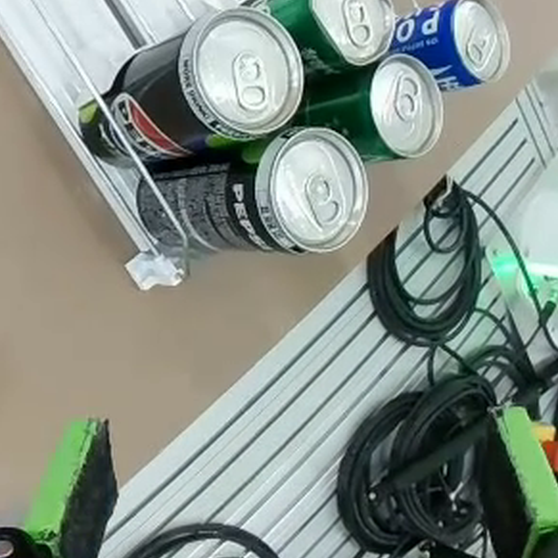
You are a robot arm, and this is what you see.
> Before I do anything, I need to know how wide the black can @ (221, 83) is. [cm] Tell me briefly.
Something like 5.0 cm.
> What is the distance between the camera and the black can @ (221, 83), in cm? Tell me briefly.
Approximately 27.3 cm.
